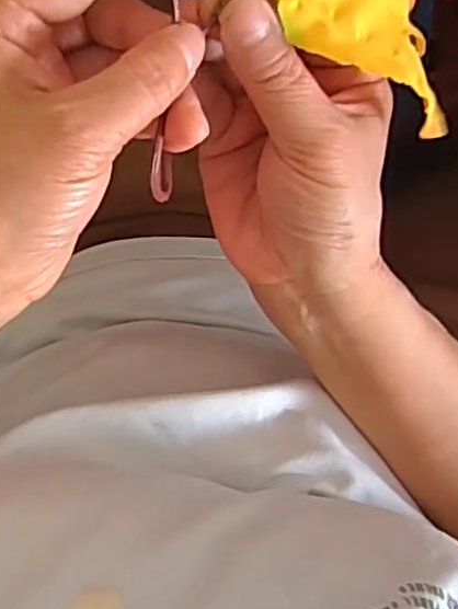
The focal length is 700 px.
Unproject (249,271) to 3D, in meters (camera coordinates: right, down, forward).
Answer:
(0.008, -0.014, 0.279)

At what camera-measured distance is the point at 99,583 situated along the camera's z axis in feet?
0.719

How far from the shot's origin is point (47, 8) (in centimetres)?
19.9

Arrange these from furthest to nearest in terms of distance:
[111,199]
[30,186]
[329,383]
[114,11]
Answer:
1. [111,199]
2. [329,383]
3. [114,11]
4. [30,186]

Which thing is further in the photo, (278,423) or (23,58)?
(278,423)

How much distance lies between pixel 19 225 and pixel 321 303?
0.430ft

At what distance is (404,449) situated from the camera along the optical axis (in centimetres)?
32.4

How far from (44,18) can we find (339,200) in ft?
0.380

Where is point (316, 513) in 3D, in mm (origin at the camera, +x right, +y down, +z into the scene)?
(31, 76, 269)

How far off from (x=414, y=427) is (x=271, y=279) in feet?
0.314

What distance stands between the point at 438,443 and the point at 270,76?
0.179 meters

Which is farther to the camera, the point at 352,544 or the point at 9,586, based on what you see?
the point at 352,544

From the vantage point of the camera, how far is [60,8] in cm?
20.1

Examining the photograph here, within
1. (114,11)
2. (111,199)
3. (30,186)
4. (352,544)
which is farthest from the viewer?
(111,199)

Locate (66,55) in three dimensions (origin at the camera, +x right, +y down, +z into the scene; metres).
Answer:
(-0.057, -0.087, 0.233)

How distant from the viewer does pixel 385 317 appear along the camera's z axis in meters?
0.283

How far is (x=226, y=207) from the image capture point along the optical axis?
276mm

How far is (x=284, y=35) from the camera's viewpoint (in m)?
0.223

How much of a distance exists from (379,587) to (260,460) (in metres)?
0.081

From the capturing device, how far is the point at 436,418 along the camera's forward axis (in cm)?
30.8

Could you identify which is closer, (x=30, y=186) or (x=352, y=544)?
(x=30, y=186)

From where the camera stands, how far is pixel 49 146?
0.186m

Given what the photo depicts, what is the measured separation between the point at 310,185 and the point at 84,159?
0.276 feet
